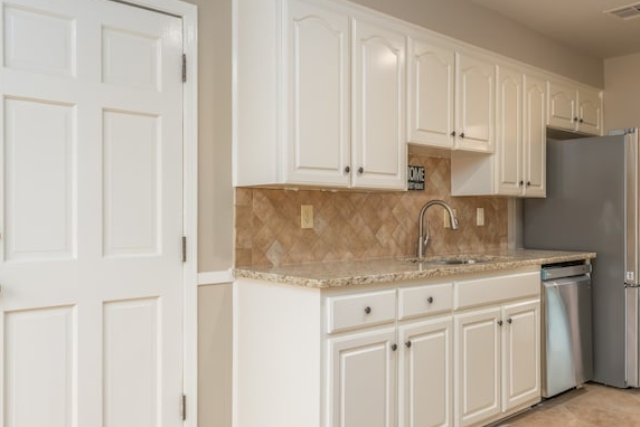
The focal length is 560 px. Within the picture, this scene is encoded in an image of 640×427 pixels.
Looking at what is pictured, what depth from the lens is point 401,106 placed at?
2869 mm

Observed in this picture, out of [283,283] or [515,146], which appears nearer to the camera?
[283,283]

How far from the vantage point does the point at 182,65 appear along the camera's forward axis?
7.86 feet

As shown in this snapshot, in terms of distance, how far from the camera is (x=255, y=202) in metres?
2.67

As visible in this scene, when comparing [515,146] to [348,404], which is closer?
[348,404]

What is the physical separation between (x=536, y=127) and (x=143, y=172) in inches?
108

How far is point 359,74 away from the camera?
105 inches

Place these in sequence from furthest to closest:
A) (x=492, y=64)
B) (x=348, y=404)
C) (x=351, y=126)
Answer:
(x=492, y=64) > (x=351, y=126) > (x=348, y=404)

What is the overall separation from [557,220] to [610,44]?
1.55 m

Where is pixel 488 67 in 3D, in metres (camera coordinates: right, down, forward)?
(1.04, -0.90, 3.45)

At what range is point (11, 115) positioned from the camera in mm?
1970

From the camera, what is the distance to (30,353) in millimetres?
2005

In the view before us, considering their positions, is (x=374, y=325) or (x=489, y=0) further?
(x=489, y=0)

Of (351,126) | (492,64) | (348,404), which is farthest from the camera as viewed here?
(492,64)

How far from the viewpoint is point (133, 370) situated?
2.27 m

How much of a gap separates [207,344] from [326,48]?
4.73ft

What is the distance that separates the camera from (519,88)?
3706 mm

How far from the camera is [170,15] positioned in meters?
2.37

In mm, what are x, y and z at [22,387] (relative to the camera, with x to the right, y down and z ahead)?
(-1066, 624, 1990)

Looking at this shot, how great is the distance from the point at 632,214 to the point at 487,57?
4.56 feet

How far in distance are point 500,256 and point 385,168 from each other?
1.14 metres

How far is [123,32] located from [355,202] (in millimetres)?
1477

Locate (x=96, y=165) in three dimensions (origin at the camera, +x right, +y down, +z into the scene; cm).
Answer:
(-87, -18, 216)
